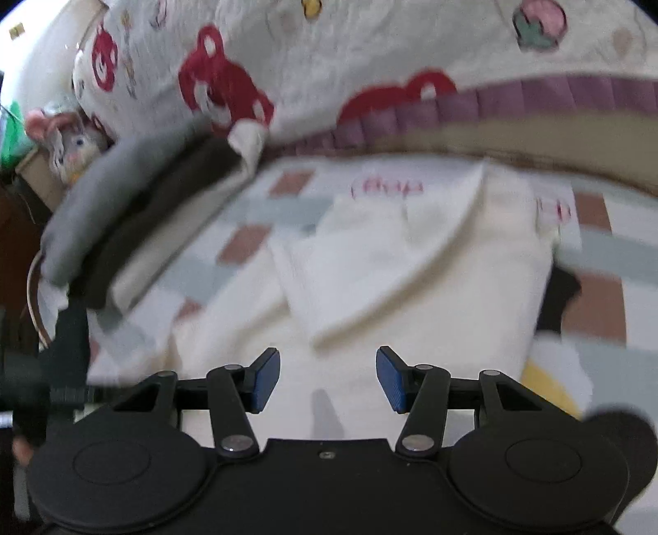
(1) Work out how far the checked blanket near 247,243 is from the camera's viewpoint. Use inches. Reply in plain English.
Solution: 15.3 inches.
(2) Give me the depth of the white garment near 411,268. Use inches. Reply in plain English.
Solution: It's 10.0 inches away.
(3) What is the depth value of the surface at 571,263 in inches? Reply in plain English.
Solution: I'd estimate 7.8 inches.
(4) Find the depth of the surface at 471,312. Use inches. Reply in plain English.
Solution: Looks like 8.5 inches.
(5) Judging by depth only, is the surface at 557,273 nearer to the viewer than the surface at 527,89? True or false?
Solution: True.
